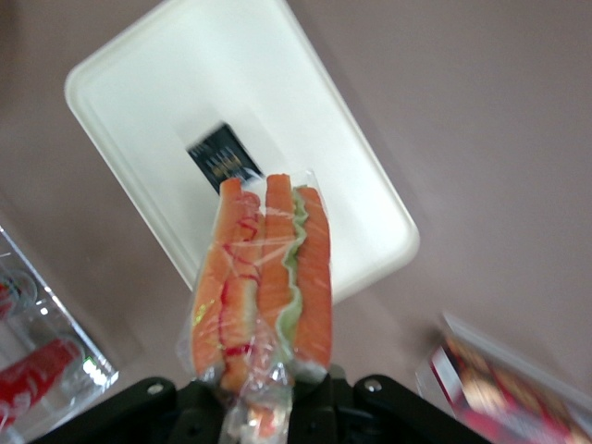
Question: What's the z-distance of the spot at pixel x=227, y=88 from the camera?
Answer: 15.8 inches or so.

Question: distance from camera to the cream tray located at x=148, y=102?
Answer: The depth is 16.1 inches.

Question: From the camera, how far is the sandwich?
Answer: Close to 4.8 inches.

